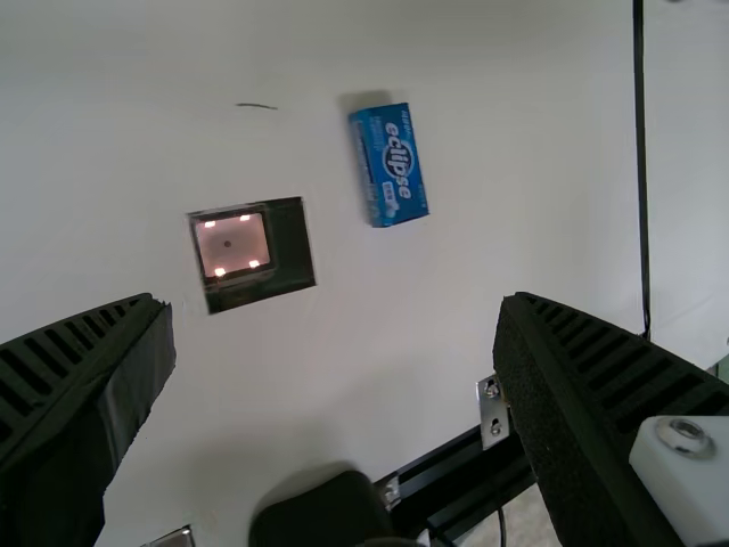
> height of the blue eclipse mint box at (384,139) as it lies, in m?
about 0.024 m
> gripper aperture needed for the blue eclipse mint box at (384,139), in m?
about 0.039 m
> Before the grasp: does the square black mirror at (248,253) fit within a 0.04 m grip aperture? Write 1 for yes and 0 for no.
0
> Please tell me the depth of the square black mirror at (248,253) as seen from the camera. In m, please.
about 0.271 m
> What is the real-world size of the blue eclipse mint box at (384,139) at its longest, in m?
about 0.074 m
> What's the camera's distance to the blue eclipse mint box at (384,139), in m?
about 0.284 m
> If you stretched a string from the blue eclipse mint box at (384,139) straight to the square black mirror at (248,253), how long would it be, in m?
about 0.112 m
